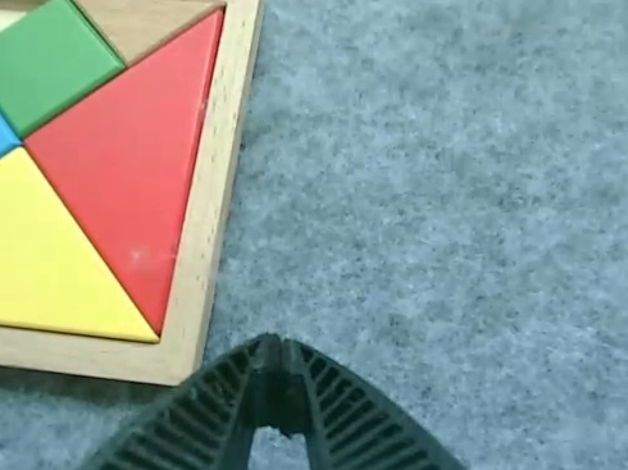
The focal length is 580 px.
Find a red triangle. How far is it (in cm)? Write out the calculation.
Position in the image: (117, 153)
Edge pixels: (26, 139), (191, 171)
Apparent size = √((191 − 26)² + (171 − 139)²) = 168 px
Real size ≈ 4.6 cm
Distance = focal length × real size ÷ apparent size = 580 × 4.6 ÷ 168 = 15.9 cm
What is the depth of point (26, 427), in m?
0.145
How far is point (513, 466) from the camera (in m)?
0.139
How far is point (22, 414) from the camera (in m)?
0.146
